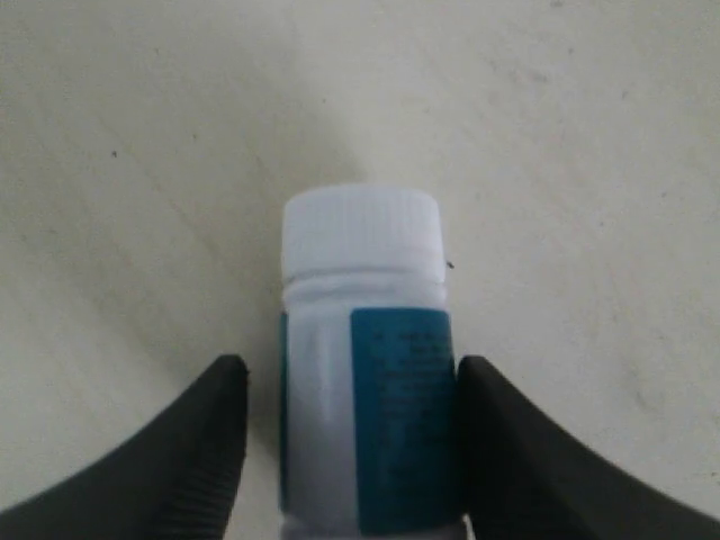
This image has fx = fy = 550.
Query: Can you tell if pixel (388, 100) is closer to the camera than pixel (19, 273)?
Result: No
Query: Can you tell how far pixel (251, 80) is from the camera? Tell me briefly.
Result: Roughly 0.151 m.
Query: Compute the depth of pixel (259, 504) in camera coordinates. Tell me briefly.
Result: The depth is 0.124 m.
